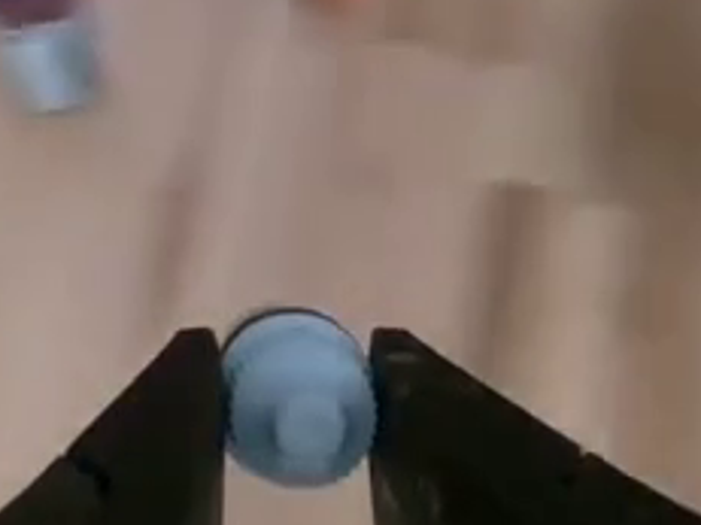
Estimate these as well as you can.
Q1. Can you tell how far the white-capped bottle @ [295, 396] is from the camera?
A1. 9.8 cm

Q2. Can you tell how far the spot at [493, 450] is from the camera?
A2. 7.8 cm

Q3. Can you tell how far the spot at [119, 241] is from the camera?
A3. 30.7 cm

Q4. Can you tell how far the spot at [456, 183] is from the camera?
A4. 33.3 cm

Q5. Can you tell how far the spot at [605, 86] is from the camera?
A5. 34.9 cm

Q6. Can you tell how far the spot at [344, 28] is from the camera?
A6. 33.7 cm

